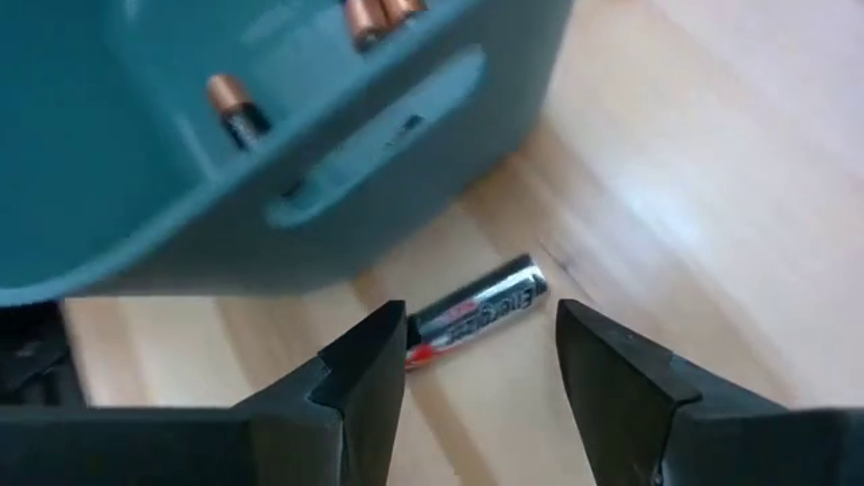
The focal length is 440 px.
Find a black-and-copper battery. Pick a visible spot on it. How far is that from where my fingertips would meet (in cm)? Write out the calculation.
Where the fingertips would meet: at (481, 320), depth ≈ 10.9 cm
Black-and-copper battery: at (245, 122), depth ≈ 15.5 cm
Ahead = object depth - fingertip depth = 15.5 - 10.9 = 4.6 cm
Right of the fingertips ≈ -8.0 cm
Down from the fingertips ≈ -6.3 cm
Straight-line distance = sqrt(ahead^2 + right^2 + down^2) = sqrt(4.6^2 + (-8.0)^2 + (-6.3)^2) = 11.2 cm
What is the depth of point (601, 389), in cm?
7.8
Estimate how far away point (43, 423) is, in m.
0.035
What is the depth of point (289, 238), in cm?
9.0
